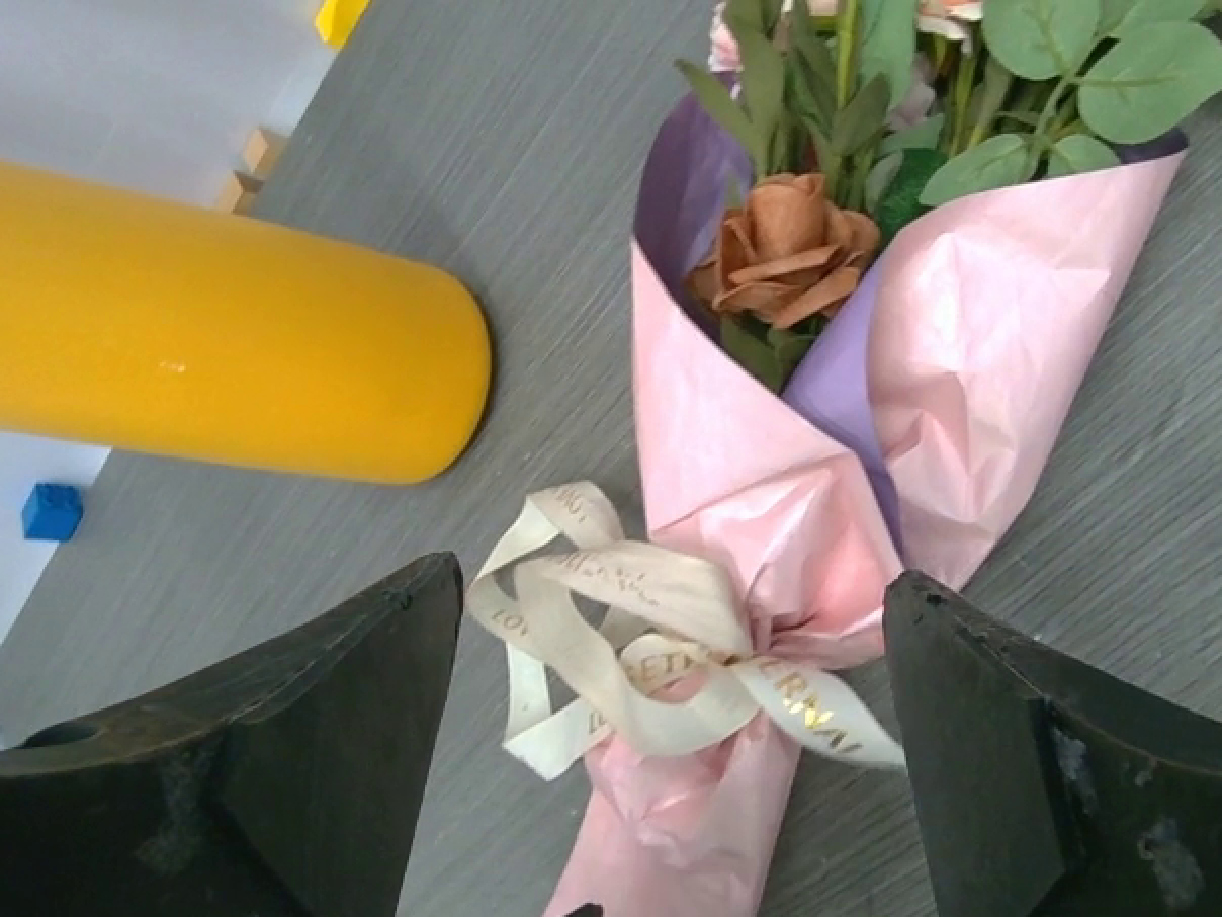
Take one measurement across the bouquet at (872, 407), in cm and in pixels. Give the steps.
Physical size ≈ 14.6 cm
Endpoints: (631, 251), (1022, 504)
Apparent size = √((1022 − 631)² + (504 − 251)²) = 466 px
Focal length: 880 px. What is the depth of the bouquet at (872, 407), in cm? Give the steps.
Depth = focal length × physical size / apparent size = 880 × 14.6 / 466 = 27.6 cm
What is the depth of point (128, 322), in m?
0.324
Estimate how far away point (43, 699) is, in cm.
77.6
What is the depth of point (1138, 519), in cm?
29.2
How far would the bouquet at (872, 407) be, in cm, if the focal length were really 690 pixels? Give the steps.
Depth = focal length × physical size / apparent size = 690 × 14.6 / 466 = 21.6 cm
